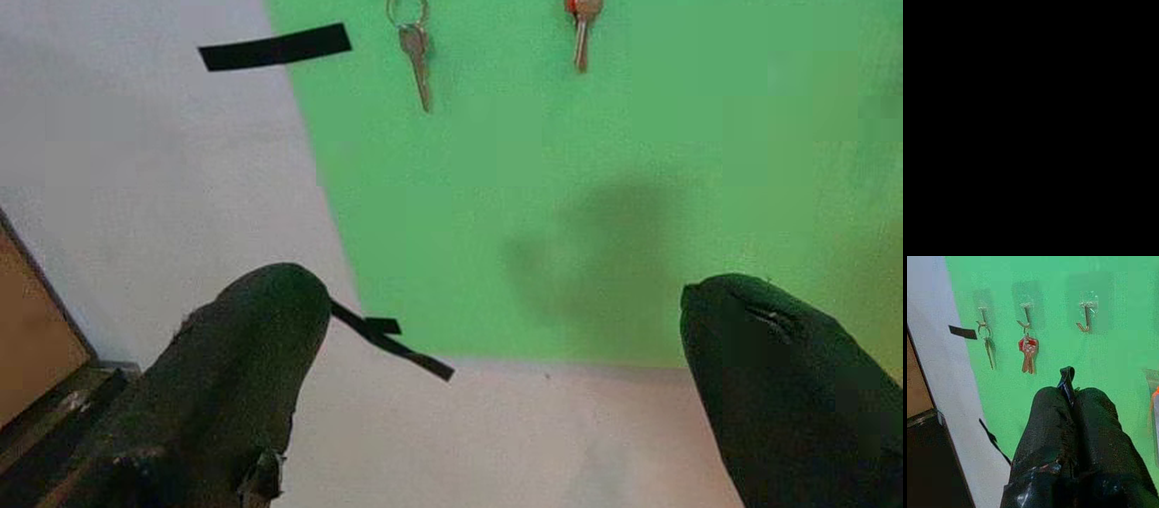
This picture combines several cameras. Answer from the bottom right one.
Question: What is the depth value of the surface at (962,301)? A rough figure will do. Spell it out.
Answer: Forty centimetres.

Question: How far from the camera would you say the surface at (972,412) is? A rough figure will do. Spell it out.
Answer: Fifty-six centimetres.

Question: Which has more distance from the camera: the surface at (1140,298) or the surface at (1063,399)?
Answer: The surface at (1140,298).

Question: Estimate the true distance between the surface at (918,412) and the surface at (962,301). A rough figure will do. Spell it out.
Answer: Forty-nine centimetres.

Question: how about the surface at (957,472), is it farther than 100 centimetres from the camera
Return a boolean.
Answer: False

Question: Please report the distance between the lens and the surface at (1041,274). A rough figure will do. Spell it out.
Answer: Twenty-five centimetres.

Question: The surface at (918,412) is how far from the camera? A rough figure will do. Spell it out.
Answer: Seventy-six centimetres.

